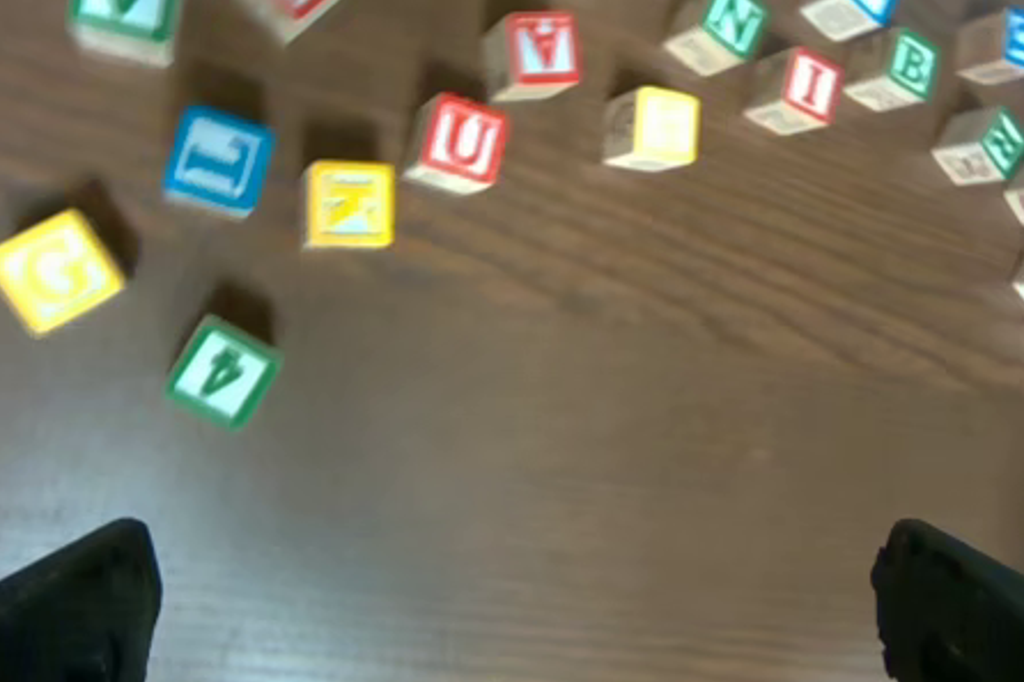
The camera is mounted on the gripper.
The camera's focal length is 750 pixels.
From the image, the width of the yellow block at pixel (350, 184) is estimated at 31mm.
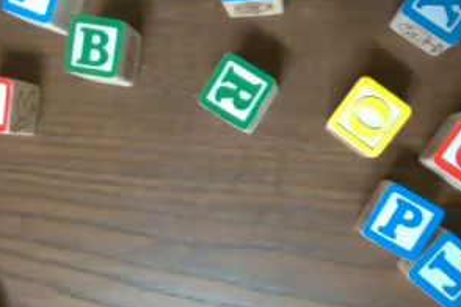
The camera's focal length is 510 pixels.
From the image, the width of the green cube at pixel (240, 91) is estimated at 32mm.
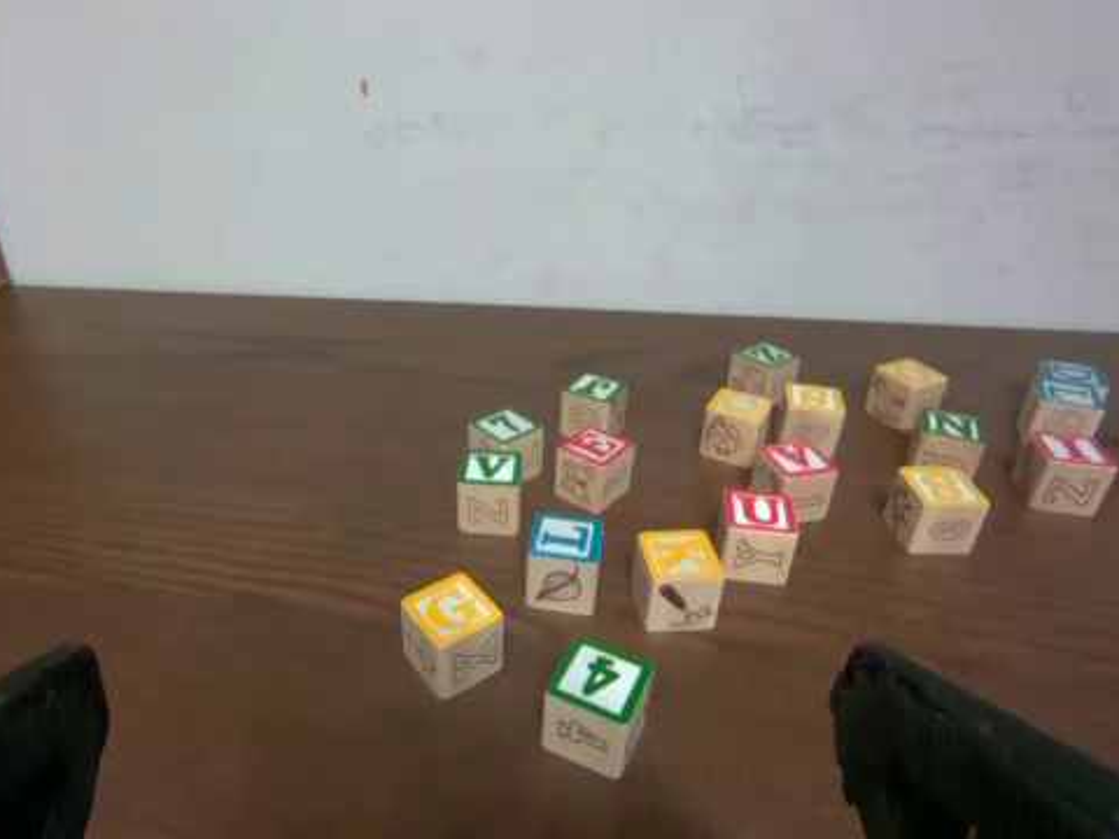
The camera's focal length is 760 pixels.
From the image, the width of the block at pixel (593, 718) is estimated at 32mm.
